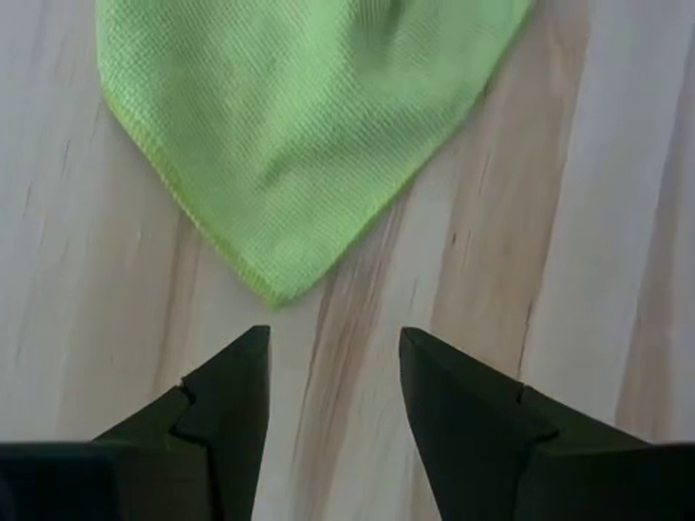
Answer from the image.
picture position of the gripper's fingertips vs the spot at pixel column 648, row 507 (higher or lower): higher
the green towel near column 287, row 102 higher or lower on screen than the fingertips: higher
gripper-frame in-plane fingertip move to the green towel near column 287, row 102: left by 1.3 centimeters / up by 5.3 centimeters
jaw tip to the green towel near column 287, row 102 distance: 10.0 centimeters
